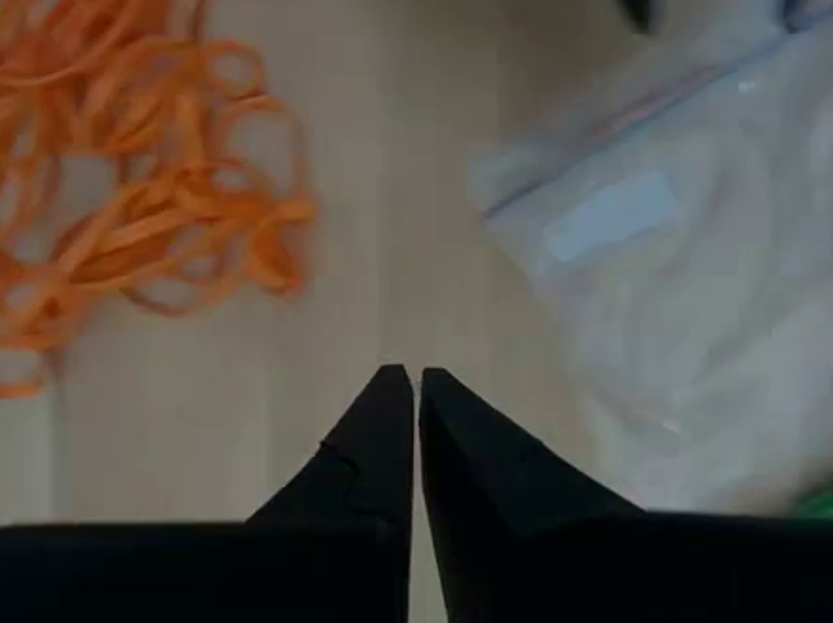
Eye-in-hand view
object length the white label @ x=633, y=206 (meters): 0.051
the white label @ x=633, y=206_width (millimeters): 20
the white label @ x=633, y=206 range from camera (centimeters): 23.4
